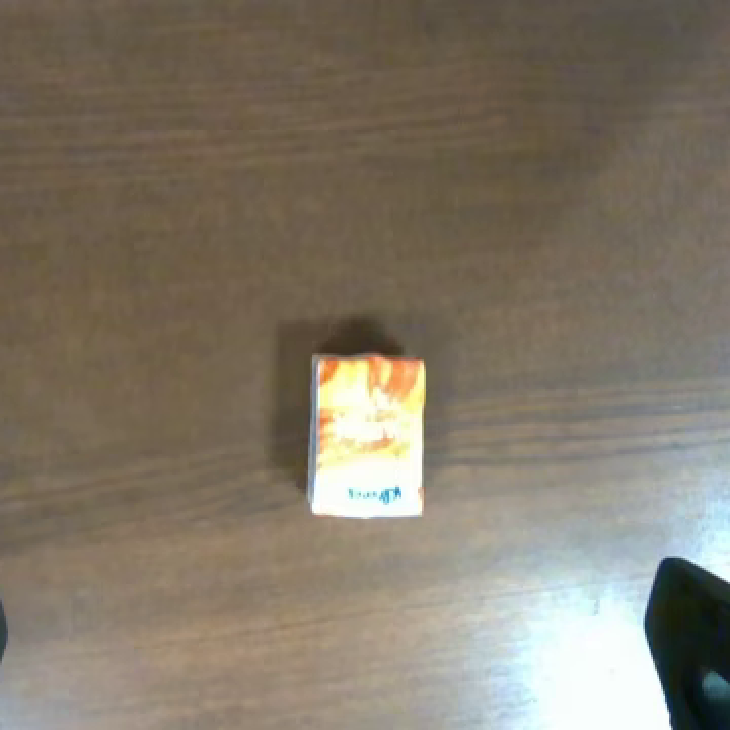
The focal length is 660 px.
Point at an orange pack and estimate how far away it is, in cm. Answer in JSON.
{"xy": [366, 418], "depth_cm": 30.7}
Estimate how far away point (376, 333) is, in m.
0.337
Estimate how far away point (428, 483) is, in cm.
34.3
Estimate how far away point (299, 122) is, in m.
0.329
